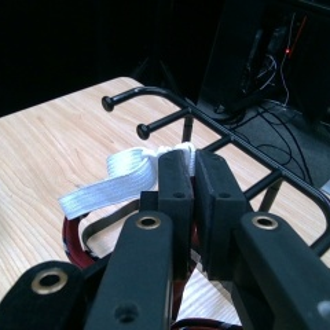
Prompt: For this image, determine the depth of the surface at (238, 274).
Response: 76 mm

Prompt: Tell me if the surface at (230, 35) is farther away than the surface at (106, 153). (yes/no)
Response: yes

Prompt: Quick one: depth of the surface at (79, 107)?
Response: 567 mm

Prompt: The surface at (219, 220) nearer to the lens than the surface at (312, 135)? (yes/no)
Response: yes

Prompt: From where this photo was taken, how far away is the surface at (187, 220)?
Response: 80 mm

